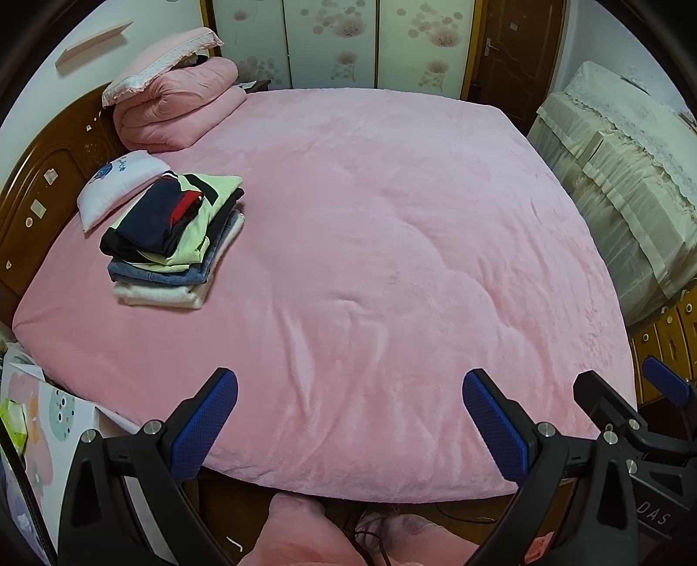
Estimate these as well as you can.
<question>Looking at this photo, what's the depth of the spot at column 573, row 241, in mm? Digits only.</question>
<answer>547</answer>
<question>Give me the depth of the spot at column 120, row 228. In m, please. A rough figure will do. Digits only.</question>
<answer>0.37</answer>
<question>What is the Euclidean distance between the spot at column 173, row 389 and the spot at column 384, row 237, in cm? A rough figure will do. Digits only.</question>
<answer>51</answer>
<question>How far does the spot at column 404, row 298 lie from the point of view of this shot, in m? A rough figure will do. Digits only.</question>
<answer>0.48</answer>
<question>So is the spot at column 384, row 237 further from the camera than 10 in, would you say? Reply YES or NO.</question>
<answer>YES</answer>
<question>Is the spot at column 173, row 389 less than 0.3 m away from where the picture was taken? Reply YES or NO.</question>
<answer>NO</answer>
